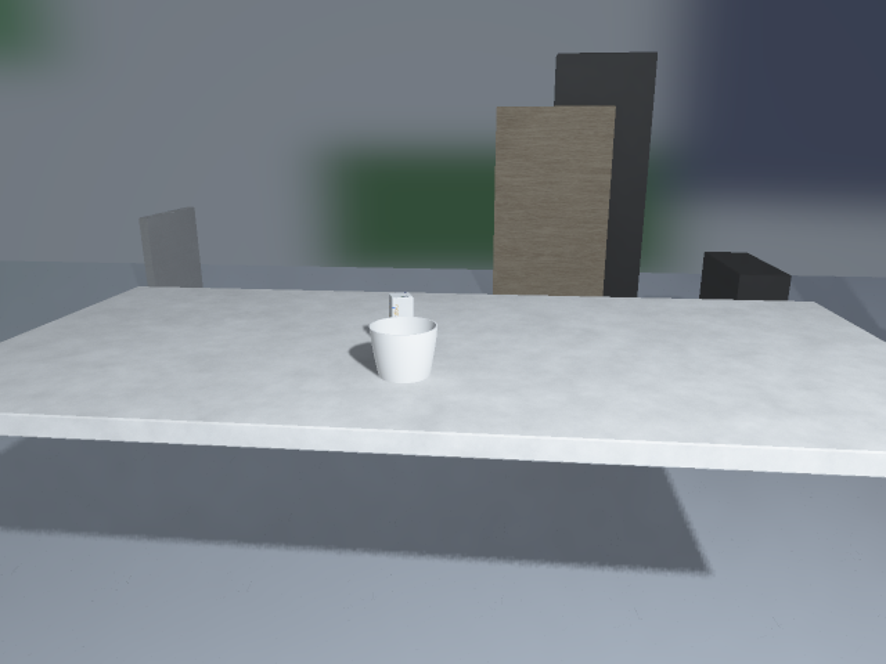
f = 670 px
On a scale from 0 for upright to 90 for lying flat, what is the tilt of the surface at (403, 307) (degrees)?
0
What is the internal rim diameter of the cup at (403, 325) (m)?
0.087
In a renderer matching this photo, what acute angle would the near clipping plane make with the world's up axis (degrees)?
17
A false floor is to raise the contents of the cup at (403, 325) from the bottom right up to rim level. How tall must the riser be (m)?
0.064
